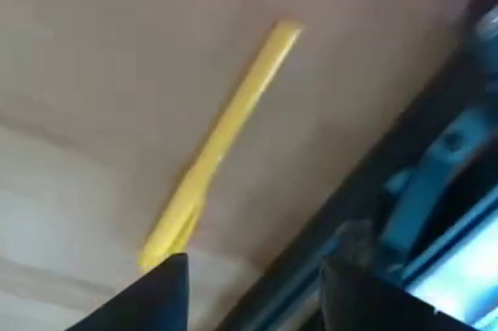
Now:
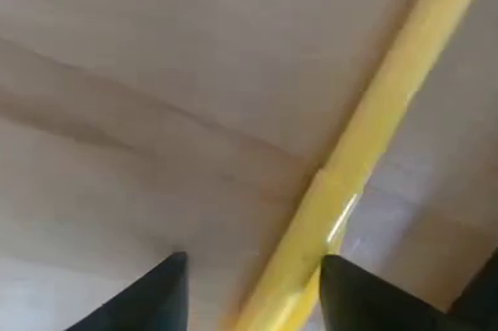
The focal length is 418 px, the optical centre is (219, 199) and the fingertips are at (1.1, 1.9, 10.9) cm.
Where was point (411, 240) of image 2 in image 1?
[248, 210]
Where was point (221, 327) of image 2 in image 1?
[138, 248]
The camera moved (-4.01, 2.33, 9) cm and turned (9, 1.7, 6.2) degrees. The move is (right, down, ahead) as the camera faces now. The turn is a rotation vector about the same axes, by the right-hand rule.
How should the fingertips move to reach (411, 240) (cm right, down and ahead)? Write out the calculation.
Match in image 1: (248, 210)
Lens distortion: small
Without the rotation = (248, 210) rotated by (-9, -1.7, -6.2) degrees = (241, 274)
Shift in x = 241 - 411 = -170 px
Pixels from centre = 241 - 219 = 22 px
Depth = (focal length * move right - pixels from centre * move ahead) / shift = (418 * (-4.01) - 22 * 9) / (-170) = (-1676.18 - 198) / (-170) = -1874.18 / (-170) = 11.0 cm
Right of the camera = (x - centre x) * depth / focal length = (411 - 219) * 11.0 / 418 = 5.1 cm
Down from the camera = (y - centre y) * depth / focal length = (240 - 199) * 11.0 / 418 = 1.1 cm
From the fingertips = (right, down, depth) - fingertips = (5.1, 1.1, 11.0) - (1.1, 1.9, 10.9) = (4.0, -0.8, 0.1) cm
Between the fingers? maybe
